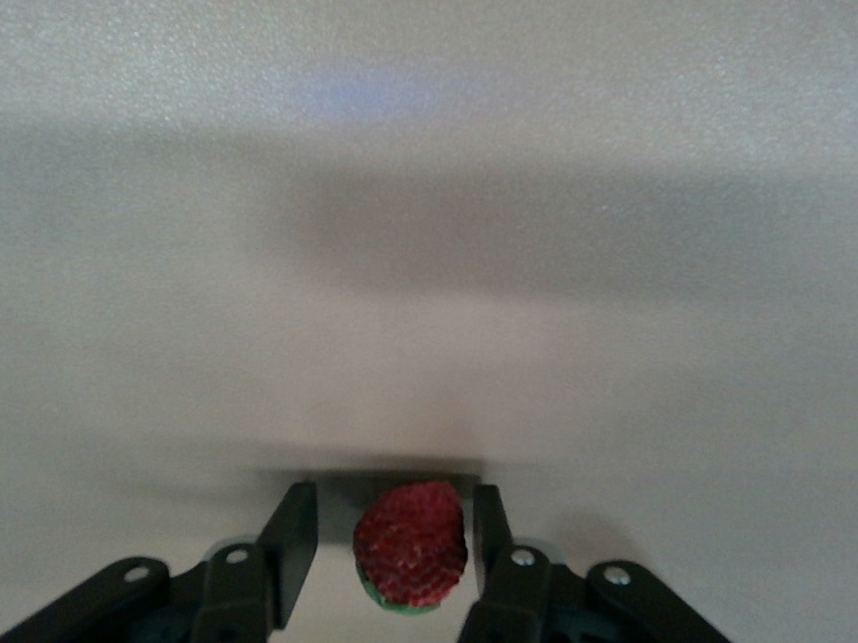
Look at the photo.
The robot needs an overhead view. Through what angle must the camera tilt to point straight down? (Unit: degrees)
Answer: 20
